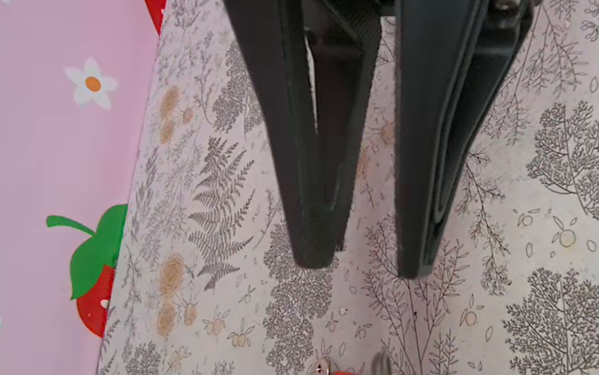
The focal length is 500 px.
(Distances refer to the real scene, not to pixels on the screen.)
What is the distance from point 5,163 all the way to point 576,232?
23.13 inches

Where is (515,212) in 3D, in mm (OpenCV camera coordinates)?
(132, 15, 285)

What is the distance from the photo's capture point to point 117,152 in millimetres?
699

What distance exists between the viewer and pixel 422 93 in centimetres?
9.6

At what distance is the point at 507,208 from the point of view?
289 millimetres

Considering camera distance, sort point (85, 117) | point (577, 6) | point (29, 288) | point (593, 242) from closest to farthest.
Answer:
point (593, 242) < point (577, 6) < point (29, 288) < point (85, 117)

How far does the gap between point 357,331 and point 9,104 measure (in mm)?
489

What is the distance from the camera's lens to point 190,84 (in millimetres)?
631

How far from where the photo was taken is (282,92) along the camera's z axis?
11.2 cm

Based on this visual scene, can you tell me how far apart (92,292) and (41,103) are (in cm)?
21.5

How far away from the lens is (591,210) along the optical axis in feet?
0.826

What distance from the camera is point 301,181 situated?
0.115 metres

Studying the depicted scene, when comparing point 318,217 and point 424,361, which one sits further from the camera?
point 424,361

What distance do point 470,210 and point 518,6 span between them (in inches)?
8.03

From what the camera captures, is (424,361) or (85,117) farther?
(85,117)

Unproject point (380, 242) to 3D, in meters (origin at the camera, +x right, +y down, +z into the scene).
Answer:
(0.060, 0.037, 0.355)

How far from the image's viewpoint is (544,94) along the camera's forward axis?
0.291 metres

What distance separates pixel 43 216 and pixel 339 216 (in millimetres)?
573

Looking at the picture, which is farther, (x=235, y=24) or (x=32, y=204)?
(x=32, y=204)

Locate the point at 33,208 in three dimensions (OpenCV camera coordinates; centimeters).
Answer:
(-28.4, 2.1, 62.2)

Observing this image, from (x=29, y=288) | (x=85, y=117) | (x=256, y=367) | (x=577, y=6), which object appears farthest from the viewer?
(x=85, y=117)

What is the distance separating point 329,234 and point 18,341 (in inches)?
21.94

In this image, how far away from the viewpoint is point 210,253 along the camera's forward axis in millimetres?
500
